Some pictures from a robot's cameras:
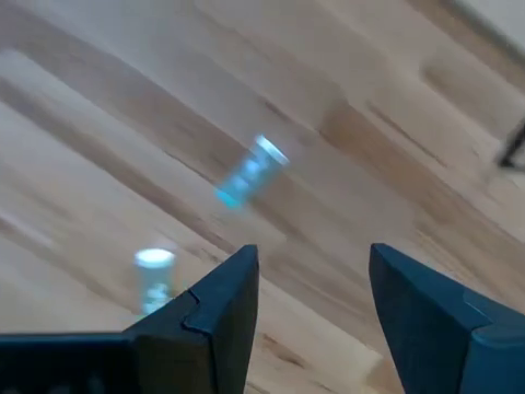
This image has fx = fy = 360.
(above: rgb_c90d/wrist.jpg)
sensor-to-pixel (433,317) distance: 6.7 cm
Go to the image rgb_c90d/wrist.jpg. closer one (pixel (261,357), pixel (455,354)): Pixel (455,354)
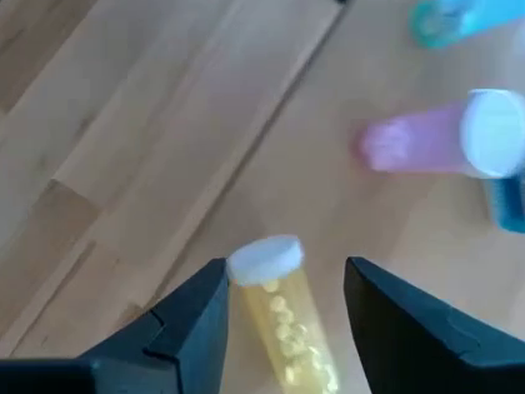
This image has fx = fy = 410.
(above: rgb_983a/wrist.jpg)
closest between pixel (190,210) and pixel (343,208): Pixel (343,208)
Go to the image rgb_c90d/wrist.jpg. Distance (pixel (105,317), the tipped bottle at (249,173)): 18.8 cm
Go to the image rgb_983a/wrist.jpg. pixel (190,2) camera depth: 28.9 cm
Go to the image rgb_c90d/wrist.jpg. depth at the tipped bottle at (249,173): 31.0 cm
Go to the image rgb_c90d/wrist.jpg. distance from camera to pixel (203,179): 31.2 cm
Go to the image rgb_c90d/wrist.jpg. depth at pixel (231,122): 30.5 cm
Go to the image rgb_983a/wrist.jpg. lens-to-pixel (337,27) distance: 17.0 cm
